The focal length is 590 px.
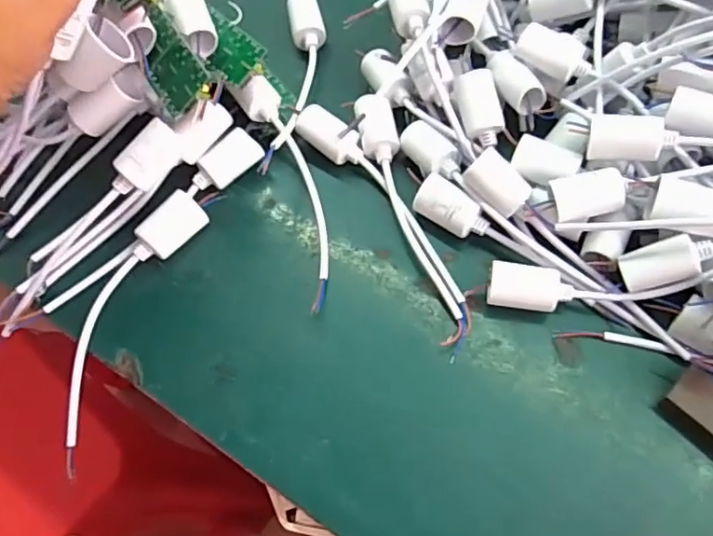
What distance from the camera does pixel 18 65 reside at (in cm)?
31.2

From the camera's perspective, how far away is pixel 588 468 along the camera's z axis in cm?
34.6

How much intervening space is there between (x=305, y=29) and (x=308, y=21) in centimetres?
1.1

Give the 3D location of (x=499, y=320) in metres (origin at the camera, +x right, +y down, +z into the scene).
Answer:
(0.096, 0.035, 0.390)

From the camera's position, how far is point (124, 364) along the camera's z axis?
398 mm

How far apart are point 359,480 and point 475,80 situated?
11.18 inches

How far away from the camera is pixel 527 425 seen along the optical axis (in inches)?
14.16

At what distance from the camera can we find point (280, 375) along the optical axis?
1.273 feet

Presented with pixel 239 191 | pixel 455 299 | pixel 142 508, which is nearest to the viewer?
pixel 455 299

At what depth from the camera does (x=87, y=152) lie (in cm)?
46.5

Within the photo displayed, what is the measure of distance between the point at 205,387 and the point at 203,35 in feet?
0.801

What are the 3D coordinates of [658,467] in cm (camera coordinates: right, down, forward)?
(17.9, 11.8, 33.9)

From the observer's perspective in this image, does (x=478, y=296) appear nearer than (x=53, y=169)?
Yes

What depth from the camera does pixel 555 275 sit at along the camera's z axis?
14.70 inches

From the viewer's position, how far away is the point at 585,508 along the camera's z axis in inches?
13.25

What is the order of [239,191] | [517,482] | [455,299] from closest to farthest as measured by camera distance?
[517,482] < [455,299] < [239,191]

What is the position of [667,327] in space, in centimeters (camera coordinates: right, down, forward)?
(20.0, 3.8, 36.6)

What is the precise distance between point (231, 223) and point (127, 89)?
0.390 ft

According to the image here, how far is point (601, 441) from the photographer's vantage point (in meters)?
0.352

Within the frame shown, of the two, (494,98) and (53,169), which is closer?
(494,98)

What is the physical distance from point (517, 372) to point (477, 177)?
0.131 metres

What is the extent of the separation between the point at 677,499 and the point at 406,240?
0.760ft

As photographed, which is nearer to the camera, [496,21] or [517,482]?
[517,482]
